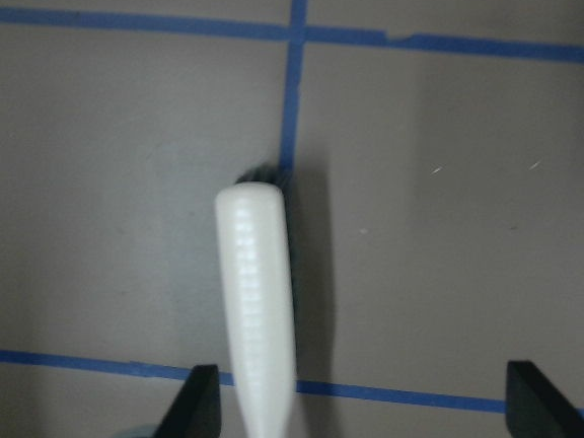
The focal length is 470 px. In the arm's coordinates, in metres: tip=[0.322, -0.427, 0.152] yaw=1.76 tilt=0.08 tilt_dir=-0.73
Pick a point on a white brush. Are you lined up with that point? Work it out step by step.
White brush: at (250, 214)
Where the gripper would land: (359, 256)
Error right in the picture ≈ -0.058 m
Error up in the picture ≈ 0.041 m
Picture right, in the arm's axes = (cos(yaw), sin(yaw)) = (cos(1.76), sin(1.76)) = (-0.188, 0.982)
Picture up, in the arm's axes = (-sin(yaw), cos(yaw)) = (-0.982, -0.188)
Move = error right × picture right + error up × picture up = -0.058 × (-0.188, 0.982) + 0.041 × (-0.982, -0.188) = (-0.029, -0.065) m
Goal = tip + move = (0.322, -0.427) + (-0.029, -0.065) = (0.293, -0.492) m
Length of the move = √((-0.029)² + (-0.065)²) = 0.071 m
Lined up (within 0.02 m)? 0.071 ≥ 0.02, so no
